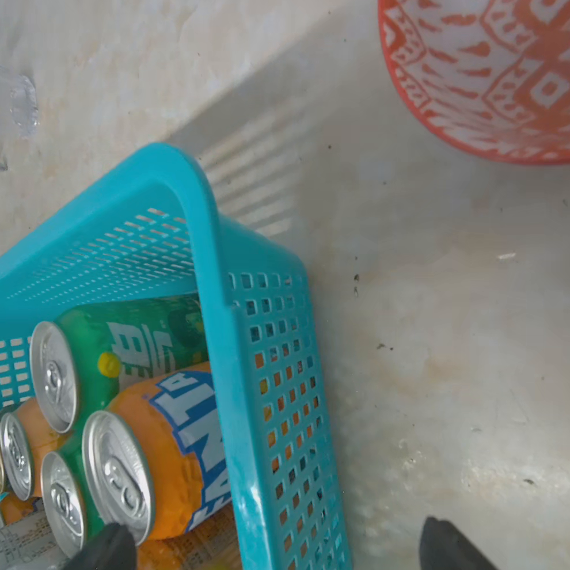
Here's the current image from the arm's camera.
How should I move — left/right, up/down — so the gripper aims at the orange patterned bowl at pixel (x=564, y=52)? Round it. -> Jog 0.10 m to the right and 0.10 m up.
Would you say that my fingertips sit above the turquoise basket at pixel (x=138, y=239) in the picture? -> No.
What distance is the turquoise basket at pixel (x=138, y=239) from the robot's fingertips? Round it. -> approx 0.15 m
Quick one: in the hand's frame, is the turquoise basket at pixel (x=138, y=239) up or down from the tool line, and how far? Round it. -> In the gripper's frame, the vertical correction needed to align with the turquoise basket at pixel (x=138, y=239) is 0.03 m up.
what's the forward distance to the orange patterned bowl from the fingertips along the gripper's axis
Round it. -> 0.10 m along the approach axis.
